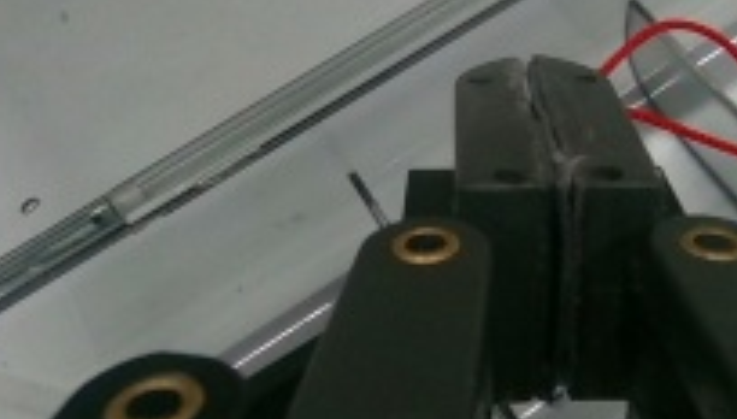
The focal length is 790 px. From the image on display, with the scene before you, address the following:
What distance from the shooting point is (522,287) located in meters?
0.087

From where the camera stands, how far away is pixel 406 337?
0.068 metres

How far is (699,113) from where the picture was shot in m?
0.157

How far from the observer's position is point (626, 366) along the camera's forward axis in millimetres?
86

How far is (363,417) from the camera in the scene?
0.198ft

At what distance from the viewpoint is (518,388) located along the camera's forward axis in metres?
0.089

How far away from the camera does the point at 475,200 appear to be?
0.086 metres

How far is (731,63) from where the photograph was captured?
159mm
